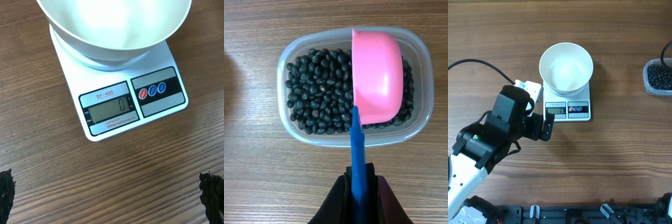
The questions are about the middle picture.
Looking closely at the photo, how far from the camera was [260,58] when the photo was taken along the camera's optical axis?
30.6cm

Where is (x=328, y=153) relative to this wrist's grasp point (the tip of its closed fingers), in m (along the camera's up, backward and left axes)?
(-0.023, -0.192, 0.021)

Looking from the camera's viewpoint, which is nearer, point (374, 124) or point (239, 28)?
point (374, 124)

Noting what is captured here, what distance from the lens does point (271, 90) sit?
0.303m

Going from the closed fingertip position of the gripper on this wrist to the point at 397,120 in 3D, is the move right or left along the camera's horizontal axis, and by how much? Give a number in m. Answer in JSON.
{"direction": "right", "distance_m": 0.058}

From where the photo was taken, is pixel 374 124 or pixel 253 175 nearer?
pixel 374 124

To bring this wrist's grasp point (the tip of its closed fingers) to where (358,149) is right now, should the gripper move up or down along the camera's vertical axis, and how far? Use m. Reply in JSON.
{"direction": "up", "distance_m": 0.019}

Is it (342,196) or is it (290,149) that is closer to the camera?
(342,196)

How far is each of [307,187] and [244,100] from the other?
6.14 inches

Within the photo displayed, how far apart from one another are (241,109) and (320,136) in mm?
158

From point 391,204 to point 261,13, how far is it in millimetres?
321

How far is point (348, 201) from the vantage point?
0.243 ft

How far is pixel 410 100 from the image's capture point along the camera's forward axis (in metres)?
0.222

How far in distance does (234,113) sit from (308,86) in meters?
0.157

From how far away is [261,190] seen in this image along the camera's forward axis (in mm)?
310

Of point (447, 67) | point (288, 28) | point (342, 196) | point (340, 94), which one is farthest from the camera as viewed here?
point (288, 28)

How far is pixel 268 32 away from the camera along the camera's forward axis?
30.3 cm

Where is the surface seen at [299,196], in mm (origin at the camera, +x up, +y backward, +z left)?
(-121, -297, 51)

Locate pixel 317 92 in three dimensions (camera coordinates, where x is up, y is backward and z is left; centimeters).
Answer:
(2.1, -22.0, 1.9)

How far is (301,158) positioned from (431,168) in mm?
180

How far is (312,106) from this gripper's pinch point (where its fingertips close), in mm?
136

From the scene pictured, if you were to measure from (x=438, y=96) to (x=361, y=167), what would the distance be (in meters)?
0.216

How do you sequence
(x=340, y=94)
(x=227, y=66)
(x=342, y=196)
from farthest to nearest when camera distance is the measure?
1. (x=227, y=66)
2. (x=340, y=94)
3. (x=342, y=196)

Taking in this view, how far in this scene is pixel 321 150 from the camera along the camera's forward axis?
0.288 m

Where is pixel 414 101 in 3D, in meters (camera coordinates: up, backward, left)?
(0.012, -0.223, -0.091)

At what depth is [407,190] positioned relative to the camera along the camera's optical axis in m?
0.262

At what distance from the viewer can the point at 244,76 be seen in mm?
313
